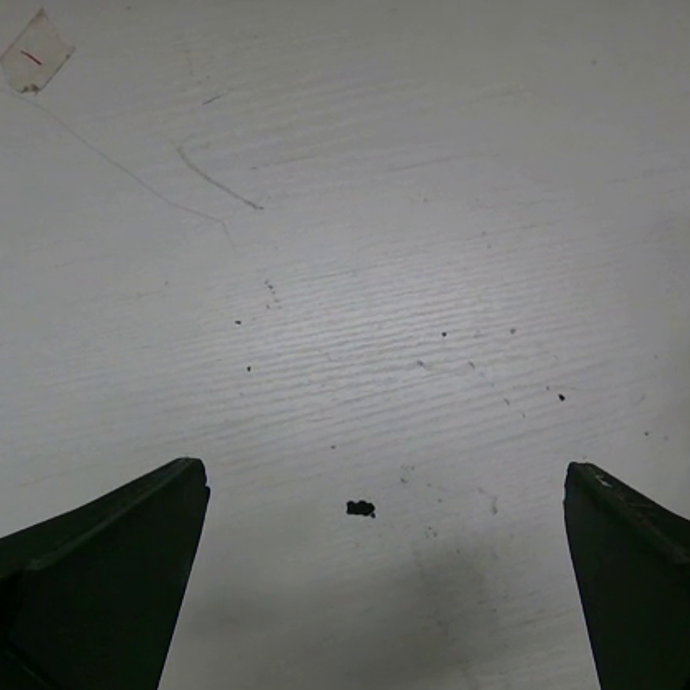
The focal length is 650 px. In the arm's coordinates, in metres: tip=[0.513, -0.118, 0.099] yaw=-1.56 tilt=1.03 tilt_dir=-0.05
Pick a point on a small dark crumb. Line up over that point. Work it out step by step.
Small dark crumb: pixel (363, 508)
Spot straight below the gripper: (368, 483)
Error right in the picture ≈ -0.002 m
Error up in the picture ≈ -0.009 m
Picture right, in the arm's axes = (cos(yaw), sin(yaw)) = (cos(-1.56), sin(-1.56)) = (0.011, -1.000)
Picture up, in the arm's axes = (-sin(yaw), cos(yaw)) = (1.000, 0.011)
Move = error right × picture right + error up × picture up = -0.002 × (0.011, -1.000) + (-0.009) × (1.000, 0.011) = (-0.009, 0.002) m
Goal = tip + move = (0.513, -0.118) + (-0.009, 0.002) = (0.504, -0.116) m
Distance to move = √((-0.009)² + 0.002²) = 0.009 m
Lined up before moving (within 0.02 m)? 0.009 < 0.02, so yes
